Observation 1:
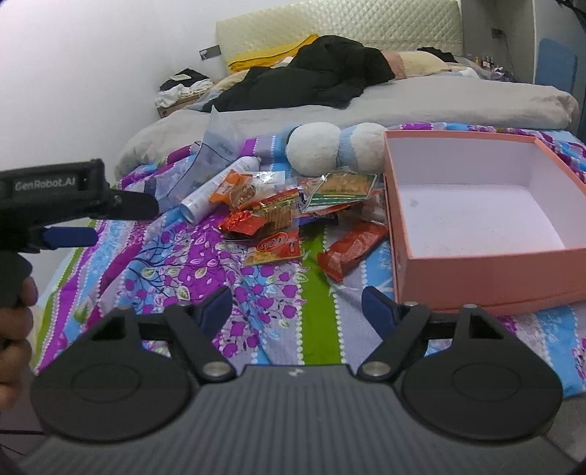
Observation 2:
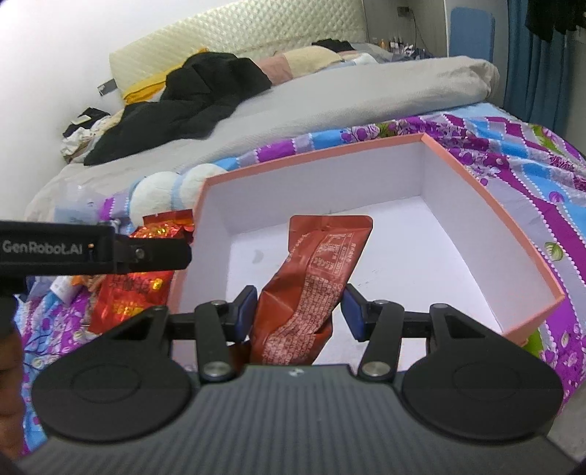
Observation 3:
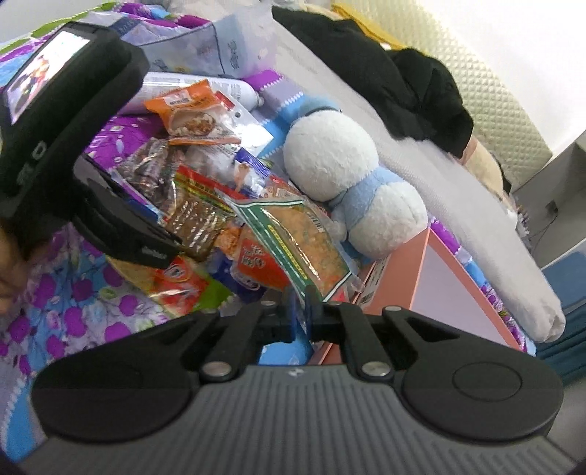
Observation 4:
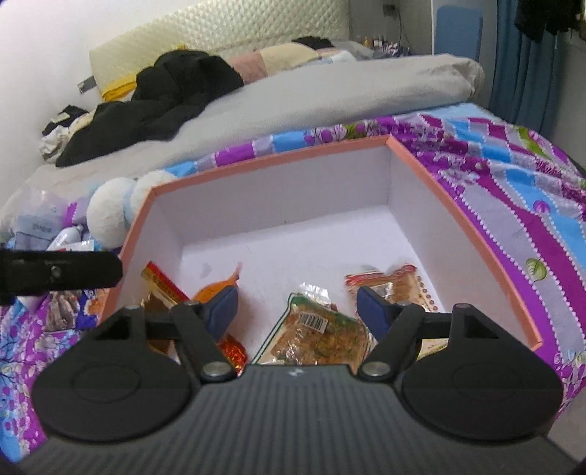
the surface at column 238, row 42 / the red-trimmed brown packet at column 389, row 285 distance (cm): 179.7
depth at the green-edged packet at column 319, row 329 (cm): 24.3
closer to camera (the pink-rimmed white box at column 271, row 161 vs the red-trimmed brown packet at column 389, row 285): red-trimmed brown packet
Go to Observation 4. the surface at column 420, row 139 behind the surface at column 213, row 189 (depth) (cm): 13.4
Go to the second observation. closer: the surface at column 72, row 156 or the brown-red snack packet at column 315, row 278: brown-red snack packet at column 315, row 278
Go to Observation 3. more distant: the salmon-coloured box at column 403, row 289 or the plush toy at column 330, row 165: plush toy
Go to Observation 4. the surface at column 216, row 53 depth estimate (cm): 146.7
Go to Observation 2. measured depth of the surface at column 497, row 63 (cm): 141.0
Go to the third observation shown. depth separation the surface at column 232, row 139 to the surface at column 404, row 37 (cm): 97.7
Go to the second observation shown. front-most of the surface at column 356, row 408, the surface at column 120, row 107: surface at column 356, row 408
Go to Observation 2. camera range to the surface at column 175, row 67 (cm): 146.1
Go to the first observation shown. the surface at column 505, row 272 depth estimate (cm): 21.3
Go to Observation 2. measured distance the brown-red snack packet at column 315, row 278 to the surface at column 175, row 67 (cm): 190.4
